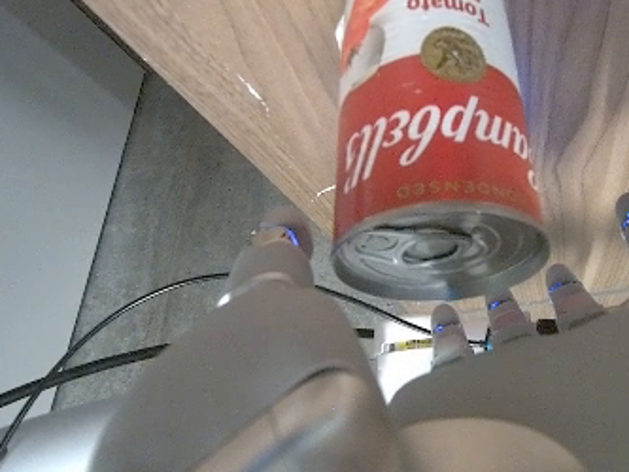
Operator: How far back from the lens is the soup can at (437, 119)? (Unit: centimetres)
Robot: Close to 10.6 cm.
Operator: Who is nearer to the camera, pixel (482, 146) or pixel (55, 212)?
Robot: Pixel (482, 146) is closest.
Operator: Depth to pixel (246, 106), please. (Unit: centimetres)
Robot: Around 22.5 cm.
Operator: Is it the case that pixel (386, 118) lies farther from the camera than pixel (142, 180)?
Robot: no
